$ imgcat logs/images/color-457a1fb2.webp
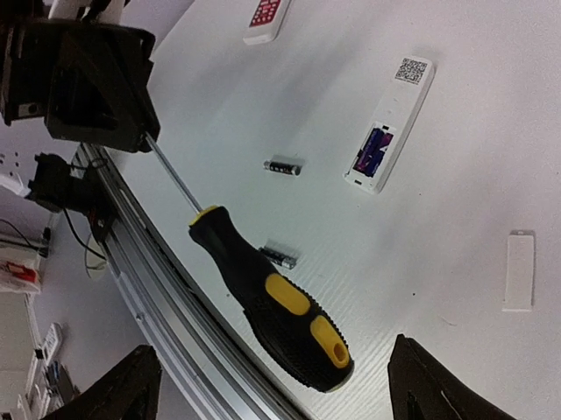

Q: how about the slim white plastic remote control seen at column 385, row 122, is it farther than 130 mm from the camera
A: yes
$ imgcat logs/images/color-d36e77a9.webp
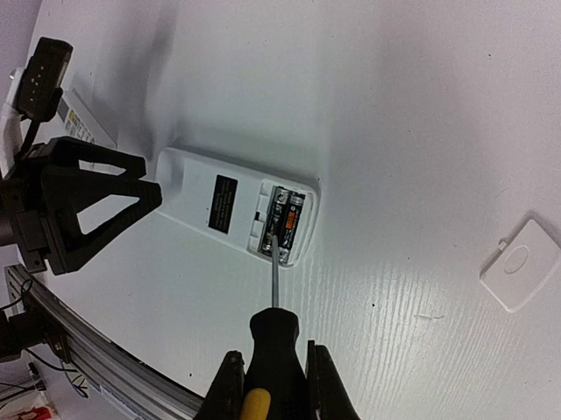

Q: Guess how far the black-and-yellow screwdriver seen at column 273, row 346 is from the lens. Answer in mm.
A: around 87 mm
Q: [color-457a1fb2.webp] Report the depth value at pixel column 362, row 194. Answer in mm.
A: around 274 mm
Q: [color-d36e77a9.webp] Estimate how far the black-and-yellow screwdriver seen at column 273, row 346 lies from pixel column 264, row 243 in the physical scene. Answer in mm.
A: around 107 mm
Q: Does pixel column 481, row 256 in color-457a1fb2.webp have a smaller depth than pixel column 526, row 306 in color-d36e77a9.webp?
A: no
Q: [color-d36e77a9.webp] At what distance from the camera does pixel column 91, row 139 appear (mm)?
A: around 266 mm
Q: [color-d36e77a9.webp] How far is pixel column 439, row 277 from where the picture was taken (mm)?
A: around 159 mm
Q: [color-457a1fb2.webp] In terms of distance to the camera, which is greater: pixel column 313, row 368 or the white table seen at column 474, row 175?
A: the white table seen at column 474, row 175
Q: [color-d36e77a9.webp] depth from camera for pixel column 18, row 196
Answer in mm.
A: around 131 mm
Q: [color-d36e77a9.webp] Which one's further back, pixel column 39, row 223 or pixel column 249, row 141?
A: pixel column 249, row 141
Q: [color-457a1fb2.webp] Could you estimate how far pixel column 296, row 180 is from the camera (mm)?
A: around 315 mm
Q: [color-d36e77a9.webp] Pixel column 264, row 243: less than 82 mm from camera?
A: no
